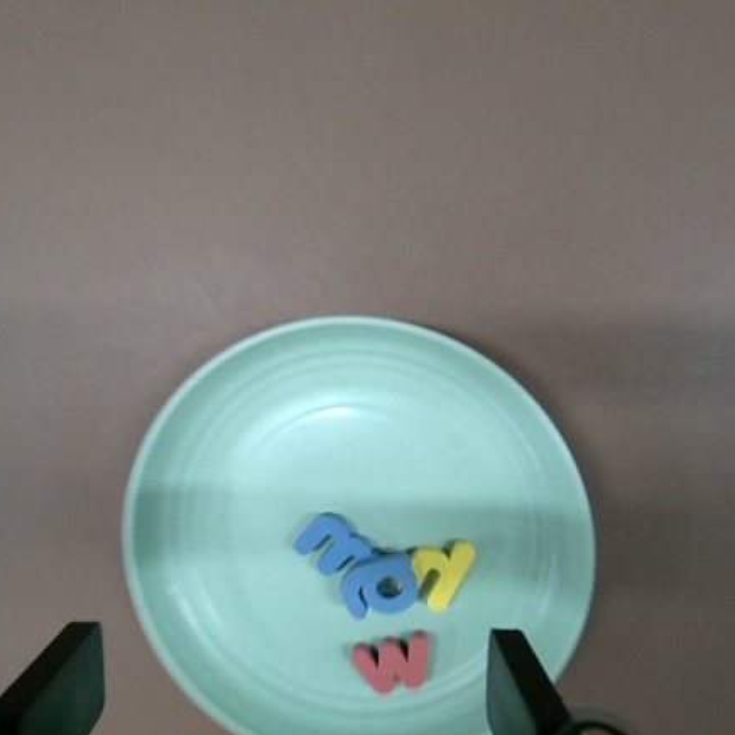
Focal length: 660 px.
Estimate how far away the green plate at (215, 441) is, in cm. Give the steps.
Physical span: about 19.9 cm
Edges: (189, 695), (524, 390)
Apparent span = sqrt((524 - 189)^2 + (695 - 390)^2) = 453 px
Depth = focal length * physical span / apparent span = 660 * 19.9 / 453 = 29.0 cm
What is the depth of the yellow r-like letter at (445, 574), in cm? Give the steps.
Physical span: about 2.4 cm
Edges: (442, 548), (450, 602)
Apparent span = sqrt((450 - 442)^2 + (602 - 548)^2) = 55 px
Depth = focal length * physical span / apparent span = 660 * 2.4 / 55 = 28.8 cm
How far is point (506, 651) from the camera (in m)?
0.14
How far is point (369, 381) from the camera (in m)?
0.29
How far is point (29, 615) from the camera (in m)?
0.33
